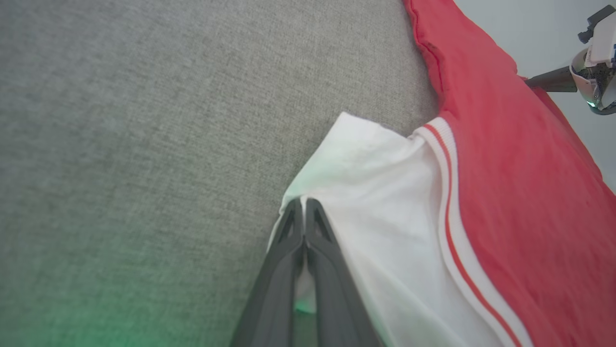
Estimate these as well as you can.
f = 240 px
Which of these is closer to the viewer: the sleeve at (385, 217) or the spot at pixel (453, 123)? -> sleeve at (385, 217)
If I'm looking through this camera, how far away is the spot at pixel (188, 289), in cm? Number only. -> 7.2
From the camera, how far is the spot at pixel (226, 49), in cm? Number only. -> 9.9
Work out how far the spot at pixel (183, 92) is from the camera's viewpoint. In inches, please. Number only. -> 3.4
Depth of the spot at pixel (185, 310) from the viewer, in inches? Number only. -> 2.8
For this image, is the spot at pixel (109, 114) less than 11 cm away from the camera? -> yes
